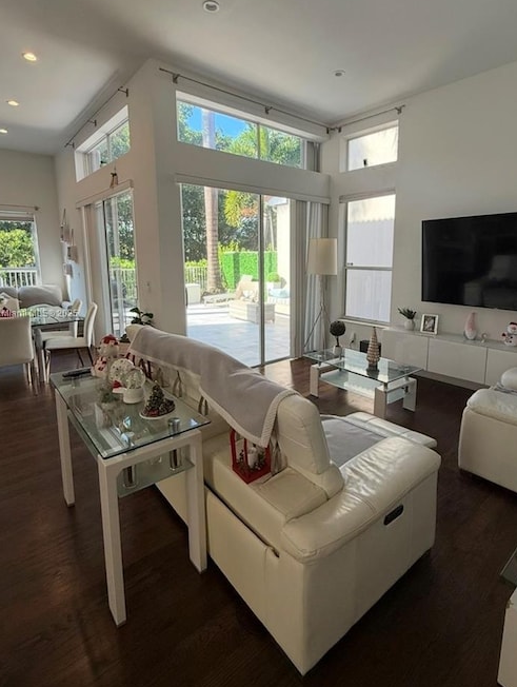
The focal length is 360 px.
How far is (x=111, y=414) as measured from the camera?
71.0 inches

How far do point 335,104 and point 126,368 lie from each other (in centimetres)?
421

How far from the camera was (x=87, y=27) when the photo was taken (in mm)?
2794

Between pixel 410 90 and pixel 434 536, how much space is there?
14.4 feet

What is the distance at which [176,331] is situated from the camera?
3.89 meters

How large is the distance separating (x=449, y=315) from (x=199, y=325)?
9.56 feet

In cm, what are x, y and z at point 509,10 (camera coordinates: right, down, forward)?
(192, -255, 239)

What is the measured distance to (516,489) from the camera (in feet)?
6.93

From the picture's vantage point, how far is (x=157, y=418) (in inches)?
67.4

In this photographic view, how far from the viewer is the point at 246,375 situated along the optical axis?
154 centimetres

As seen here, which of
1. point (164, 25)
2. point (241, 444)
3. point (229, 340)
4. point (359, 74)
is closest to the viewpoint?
point (241, 444)

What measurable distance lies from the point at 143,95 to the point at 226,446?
3.48 meters

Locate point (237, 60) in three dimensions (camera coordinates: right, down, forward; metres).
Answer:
(-0.20, -2.73, 3.20)

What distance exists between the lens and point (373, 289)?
15.8ft

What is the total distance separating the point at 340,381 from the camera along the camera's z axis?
11.2ft

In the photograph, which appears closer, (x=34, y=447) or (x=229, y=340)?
(x=34, y=447)

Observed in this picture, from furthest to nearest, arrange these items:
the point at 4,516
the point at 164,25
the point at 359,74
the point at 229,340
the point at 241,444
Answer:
the point at 229,340
the point at 359,74
the point at 164,25
the point at 4,516
the point at 241,444

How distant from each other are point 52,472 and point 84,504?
0.51 m

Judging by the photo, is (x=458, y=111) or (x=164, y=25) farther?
(x=458, y=111)

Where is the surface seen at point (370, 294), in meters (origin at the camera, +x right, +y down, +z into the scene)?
(1.59, -0.72, 4.89)

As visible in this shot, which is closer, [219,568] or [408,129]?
[219,568]

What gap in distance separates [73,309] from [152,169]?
96.3 inches

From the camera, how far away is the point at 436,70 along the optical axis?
3.25m
